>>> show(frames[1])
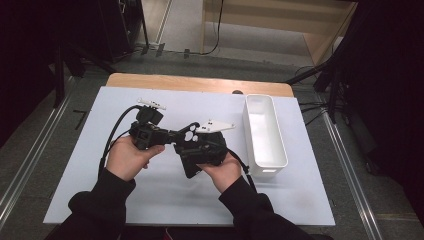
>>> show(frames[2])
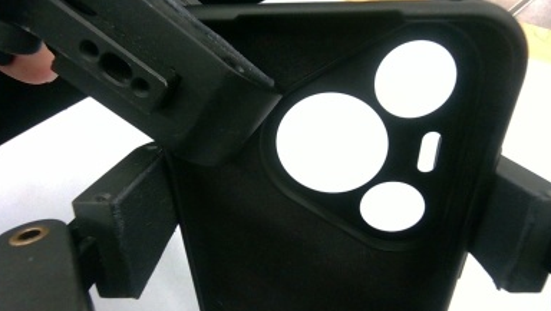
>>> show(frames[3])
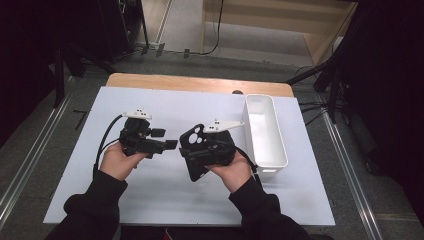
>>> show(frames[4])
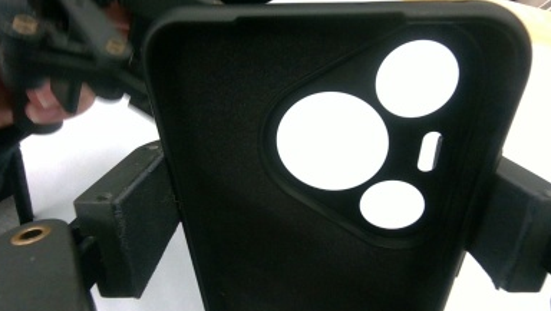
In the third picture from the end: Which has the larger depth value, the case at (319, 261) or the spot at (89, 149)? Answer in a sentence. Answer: I think the spot at (89, 149).
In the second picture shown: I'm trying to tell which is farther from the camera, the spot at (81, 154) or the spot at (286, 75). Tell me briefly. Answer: Probably the spot at (81, 154).
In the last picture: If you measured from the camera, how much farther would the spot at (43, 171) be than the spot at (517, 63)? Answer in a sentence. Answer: I'd say 28.2 centimeters.
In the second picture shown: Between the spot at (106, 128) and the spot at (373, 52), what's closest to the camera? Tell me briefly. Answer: Should be the spot at (373, 52).
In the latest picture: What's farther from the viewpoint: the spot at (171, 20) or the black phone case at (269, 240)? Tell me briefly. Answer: The black phone case at (269, 240), by depth.
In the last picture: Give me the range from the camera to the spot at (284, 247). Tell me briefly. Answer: Around 8.8 centimeters.
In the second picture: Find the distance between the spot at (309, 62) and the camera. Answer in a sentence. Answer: It's 6.6 centimeters away.
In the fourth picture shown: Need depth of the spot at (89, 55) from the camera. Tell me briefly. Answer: 9.9 centimeters, roughly.
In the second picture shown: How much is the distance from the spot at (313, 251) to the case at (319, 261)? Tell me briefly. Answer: approx 0.3 centimeters
